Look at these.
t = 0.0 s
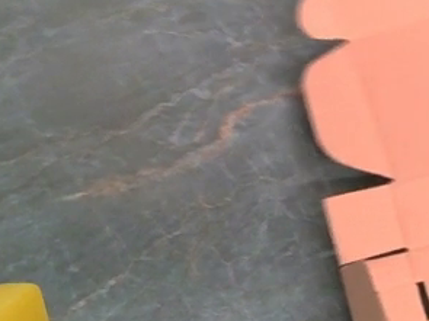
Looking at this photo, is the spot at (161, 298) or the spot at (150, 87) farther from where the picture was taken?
spot at (150, 87)
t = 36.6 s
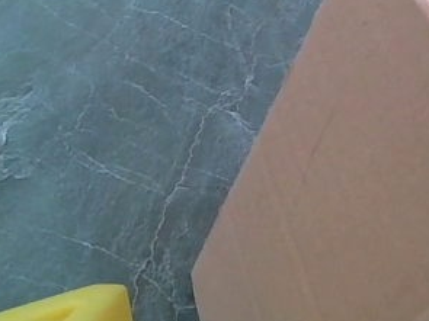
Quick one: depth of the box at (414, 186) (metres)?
0.061
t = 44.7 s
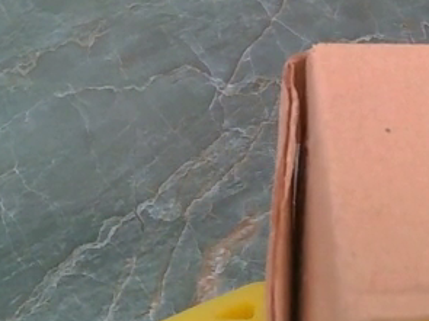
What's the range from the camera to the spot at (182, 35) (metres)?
0.211
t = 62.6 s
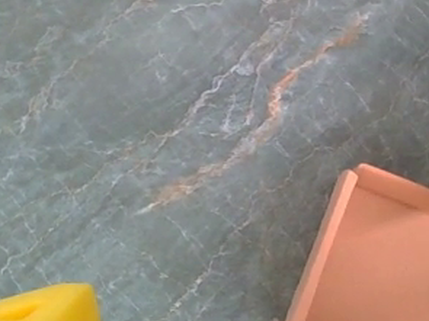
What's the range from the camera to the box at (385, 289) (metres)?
0.320
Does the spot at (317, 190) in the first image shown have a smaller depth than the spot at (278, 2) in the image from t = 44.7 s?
No
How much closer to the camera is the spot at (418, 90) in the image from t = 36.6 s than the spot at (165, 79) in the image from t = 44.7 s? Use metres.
0.148
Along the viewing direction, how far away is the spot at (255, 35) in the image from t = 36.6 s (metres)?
0.177
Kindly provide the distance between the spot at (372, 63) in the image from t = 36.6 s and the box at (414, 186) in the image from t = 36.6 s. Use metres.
0.015
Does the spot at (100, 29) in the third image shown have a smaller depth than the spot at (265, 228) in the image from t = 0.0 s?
Yes
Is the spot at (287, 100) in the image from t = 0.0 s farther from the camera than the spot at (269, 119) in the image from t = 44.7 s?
Yes
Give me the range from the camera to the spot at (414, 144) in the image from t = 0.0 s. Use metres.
0.325
